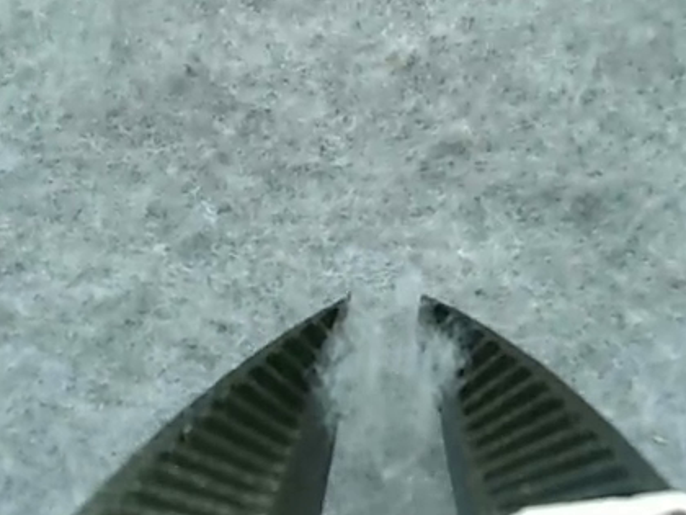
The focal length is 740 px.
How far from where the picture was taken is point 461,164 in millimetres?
137

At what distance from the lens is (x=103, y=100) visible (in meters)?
0.148

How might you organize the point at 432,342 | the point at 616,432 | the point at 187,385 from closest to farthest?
the point at 616,432 → the point at 432,342 → the point at 187,385

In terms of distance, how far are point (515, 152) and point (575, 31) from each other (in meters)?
0.026

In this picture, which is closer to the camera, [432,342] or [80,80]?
[432,342]

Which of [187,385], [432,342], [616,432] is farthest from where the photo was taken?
[187,385]

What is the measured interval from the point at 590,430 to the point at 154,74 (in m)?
0.104

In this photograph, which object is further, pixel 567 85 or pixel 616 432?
pixel 567 85

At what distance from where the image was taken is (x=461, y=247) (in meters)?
0.136

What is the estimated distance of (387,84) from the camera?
139mm

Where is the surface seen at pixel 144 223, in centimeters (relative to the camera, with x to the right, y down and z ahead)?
(-3.8, -0.7, 14.5)

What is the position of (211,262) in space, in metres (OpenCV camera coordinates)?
(-0.025, 0.001, 0.143)

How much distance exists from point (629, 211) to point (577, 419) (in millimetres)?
50

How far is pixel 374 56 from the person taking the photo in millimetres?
140

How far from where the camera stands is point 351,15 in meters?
0.141

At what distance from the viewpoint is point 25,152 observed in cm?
15.0

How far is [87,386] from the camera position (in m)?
0.146

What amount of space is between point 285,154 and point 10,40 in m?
0.061

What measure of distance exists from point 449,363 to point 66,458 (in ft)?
0.254

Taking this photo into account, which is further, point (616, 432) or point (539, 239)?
point (539, 239)

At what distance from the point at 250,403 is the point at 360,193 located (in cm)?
4.9

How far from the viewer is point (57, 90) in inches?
5.88

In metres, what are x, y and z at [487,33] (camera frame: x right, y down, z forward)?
(0.027, -0.043, 0.137)
